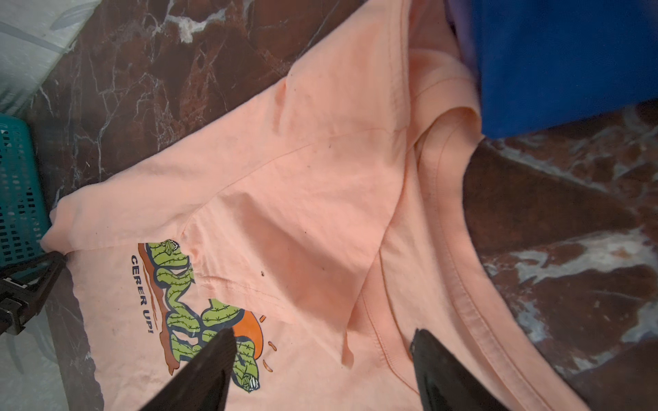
* **point (381, 381) camera distance:** 17 centimeters
* **depth excess of point (134, 171) over point (273, 297):** 7 centimeters
* **point (145, 280) z distance from camera:** 31 centimeters
* **farther from viewpoint point (230, 13) vs point (83, 163):** point (83, 163)
* **camera-to-point (481, 325) distance:** 14 centimeters
* **d(point (481, 325), point (145, 280)):** 38 centimeters
